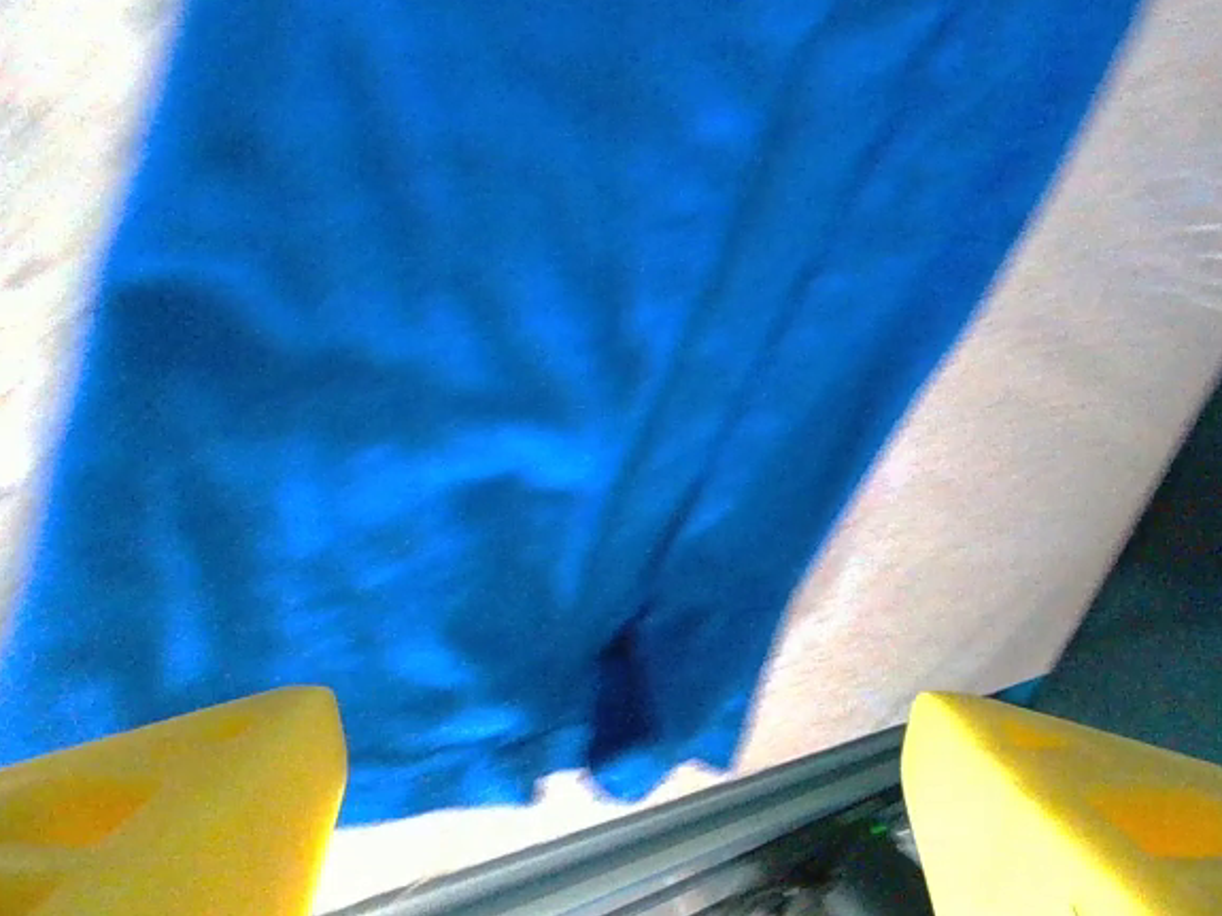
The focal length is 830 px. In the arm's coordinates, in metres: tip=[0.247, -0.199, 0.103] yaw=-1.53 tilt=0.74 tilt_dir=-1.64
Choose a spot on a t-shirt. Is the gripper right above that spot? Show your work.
T-shirt: at (566, 343)
Spot straight below the gripper: (303, 430)
Gap right in the image ≈ 0.059 m
Gap up in the image ≈ 0.000 m
Image right, in the arm's axes = (cos(yaw), sin(yaw)) = (cos(-1.53), sin(-1.53)) = (0.041, -0.999)
Image up, in the arm's axes = (-sin(yaw), cos(yaw)) = (0.999, 0.041)
Move = gap right × image right + gap up × image up = 0.059 × (0.041, -0.999) + 0.000 × (0.999, 0.041) = (0.002, -0.059) m
Target = tip + move = (0.247, -0.199) + (0.002, -0.059) = (0.249, -0.258) m
Length of the move = √(0.002² + (-0.059)²) = 0.059 m
Lined up (within 0.02 m)? 0.059 ≥ 0.02, so no
